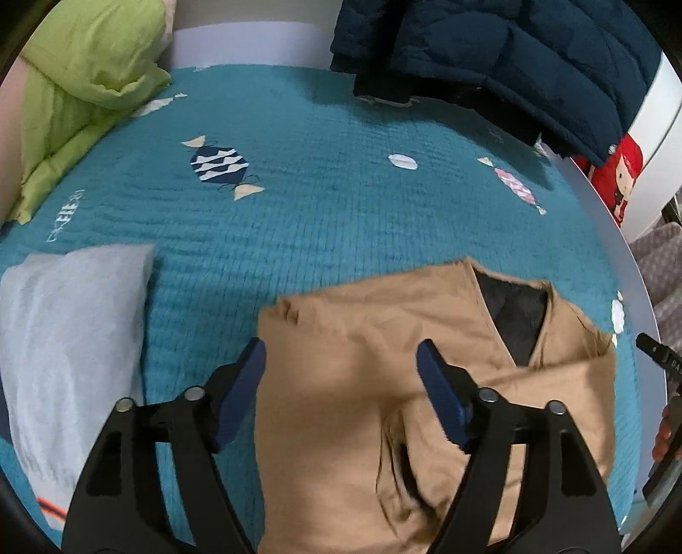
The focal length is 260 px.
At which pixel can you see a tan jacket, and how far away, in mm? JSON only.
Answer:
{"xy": [362, 341], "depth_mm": 171}

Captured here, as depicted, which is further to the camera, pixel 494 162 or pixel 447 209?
pixel 494 162

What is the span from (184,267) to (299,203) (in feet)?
0.436

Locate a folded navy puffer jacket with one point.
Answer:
(489,56)

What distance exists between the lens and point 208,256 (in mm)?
214

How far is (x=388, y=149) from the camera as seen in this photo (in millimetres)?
353

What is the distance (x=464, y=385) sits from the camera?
0.075 m

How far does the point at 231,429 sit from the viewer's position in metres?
0.067

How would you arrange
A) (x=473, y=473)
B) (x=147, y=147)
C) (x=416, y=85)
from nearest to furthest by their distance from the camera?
(x=473, y=473) < (x=147, y=147) < (x=416, y=85)

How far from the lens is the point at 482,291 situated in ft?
0.772

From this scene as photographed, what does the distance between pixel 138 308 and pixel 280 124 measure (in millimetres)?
324

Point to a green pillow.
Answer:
(76, 85)

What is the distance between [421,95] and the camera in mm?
436

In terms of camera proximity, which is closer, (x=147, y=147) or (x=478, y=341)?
(x=478, y=341)

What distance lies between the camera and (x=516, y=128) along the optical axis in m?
0.411

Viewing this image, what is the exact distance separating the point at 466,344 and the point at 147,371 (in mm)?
257

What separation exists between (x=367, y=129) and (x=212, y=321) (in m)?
0.361

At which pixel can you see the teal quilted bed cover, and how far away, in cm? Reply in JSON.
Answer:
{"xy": [298, 212], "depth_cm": 25.8}

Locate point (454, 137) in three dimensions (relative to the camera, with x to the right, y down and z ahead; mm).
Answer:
(226, -276, 438)

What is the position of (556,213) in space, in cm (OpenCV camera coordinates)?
(44.5, -12.5, 39.4)

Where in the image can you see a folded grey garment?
[72, 333]

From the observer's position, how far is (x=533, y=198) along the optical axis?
394mm
